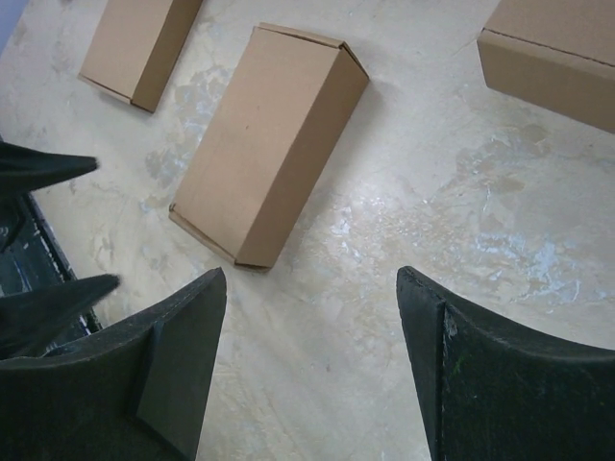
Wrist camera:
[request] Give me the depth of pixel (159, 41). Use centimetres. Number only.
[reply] 41.3
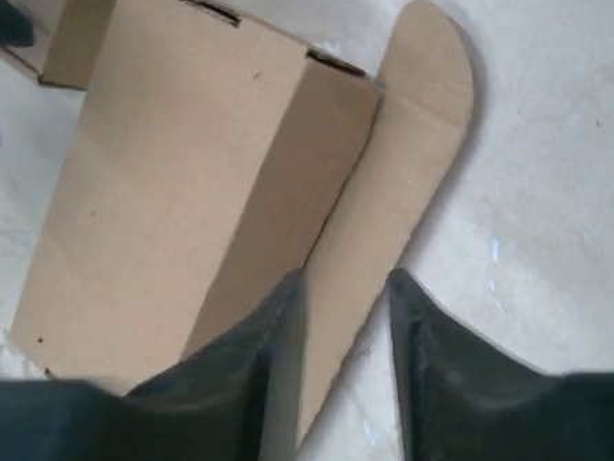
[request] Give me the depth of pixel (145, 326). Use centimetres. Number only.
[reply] 22.6
